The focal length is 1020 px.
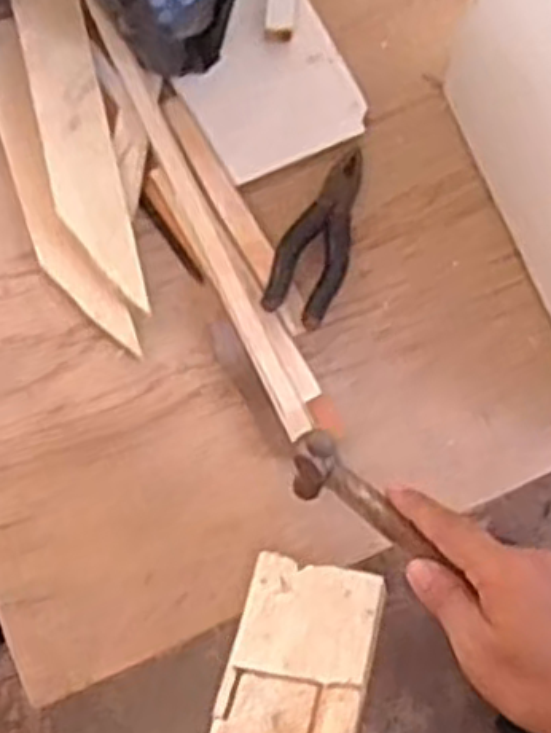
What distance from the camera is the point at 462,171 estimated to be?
2.447 feet

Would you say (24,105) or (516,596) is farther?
(24,105)

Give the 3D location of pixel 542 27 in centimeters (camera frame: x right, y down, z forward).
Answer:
(14.8, -18.8, 55.7)

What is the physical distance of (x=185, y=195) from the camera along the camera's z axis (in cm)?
71.2

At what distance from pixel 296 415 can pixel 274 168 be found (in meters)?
0.184

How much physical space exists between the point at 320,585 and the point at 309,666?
1.93 inches

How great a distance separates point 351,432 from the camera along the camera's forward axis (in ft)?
2.284

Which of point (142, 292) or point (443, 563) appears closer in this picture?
point (443, 563)

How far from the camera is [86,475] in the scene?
69.2cm

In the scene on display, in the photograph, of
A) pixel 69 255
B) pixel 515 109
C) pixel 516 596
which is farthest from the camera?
pixel 69 255

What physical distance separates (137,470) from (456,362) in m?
0.231

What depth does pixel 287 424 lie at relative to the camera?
681mm

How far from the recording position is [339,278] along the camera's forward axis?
0.711 meters

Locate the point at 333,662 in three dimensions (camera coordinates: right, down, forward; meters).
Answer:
(0.034, 0.173, 0.612)

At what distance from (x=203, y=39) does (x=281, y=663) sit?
17.25 inches

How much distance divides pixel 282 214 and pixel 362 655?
0.984 feet

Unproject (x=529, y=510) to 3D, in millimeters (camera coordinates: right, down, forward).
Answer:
(343, 194, 1389)

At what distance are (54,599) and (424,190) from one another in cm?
38.2

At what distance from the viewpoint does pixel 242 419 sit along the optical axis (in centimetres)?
69.6

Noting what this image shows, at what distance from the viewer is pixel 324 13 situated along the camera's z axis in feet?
2.522

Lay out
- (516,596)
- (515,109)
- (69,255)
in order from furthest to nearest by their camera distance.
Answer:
(69,255) > (515,109) > (516,596)

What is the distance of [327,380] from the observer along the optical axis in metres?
0.705

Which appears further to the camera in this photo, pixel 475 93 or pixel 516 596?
pixel 475 93
